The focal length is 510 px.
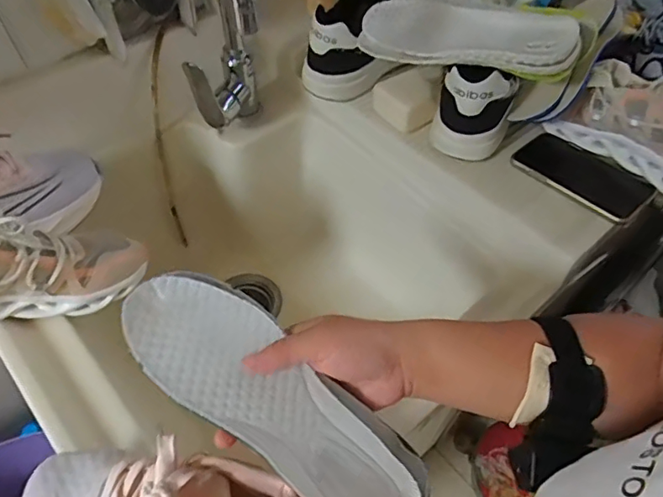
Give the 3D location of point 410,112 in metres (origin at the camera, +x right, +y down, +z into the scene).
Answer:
(0.100, -0.170, 0.645)

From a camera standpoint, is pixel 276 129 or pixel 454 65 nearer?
pixel 454 65

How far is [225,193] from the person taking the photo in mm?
817

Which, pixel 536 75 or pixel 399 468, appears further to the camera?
pixel 536 75

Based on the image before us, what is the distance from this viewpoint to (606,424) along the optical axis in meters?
0.347

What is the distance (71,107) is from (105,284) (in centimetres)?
25.9

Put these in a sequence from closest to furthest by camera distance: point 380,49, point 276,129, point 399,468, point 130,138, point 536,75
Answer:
point 399,468 → point 536,75 → point 380,49 → point 130,138 → point 276,129

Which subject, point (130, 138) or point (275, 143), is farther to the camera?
point (275, 143)

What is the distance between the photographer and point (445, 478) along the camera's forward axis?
1.255m

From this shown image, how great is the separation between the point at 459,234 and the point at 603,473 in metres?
0.408

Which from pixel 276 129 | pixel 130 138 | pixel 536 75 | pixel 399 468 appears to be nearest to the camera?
pixel 399 468

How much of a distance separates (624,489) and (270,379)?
20.7 centimetres

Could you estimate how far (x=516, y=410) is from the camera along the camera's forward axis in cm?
35.1

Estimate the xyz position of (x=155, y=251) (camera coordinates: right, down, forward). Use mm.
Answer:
(-284, 5, 843)

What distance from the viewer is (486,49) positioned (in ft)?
1.792

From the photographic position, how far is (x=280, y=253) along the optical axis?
3.079 ft

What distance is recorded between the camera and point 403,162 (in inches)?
26.64

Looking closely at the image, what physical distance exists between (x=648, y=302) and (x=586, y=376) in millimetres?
1421

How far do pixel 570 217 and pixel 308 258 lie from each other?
513mm

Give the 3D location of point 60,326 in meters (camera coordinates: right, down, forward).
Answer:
(-0.280, 0.082, 0.542)

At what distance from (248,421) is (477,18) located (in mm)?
492

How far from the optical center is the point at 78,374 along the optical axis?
1.678 feet

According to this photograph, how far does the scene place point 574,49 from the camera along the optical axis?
0.515 metres
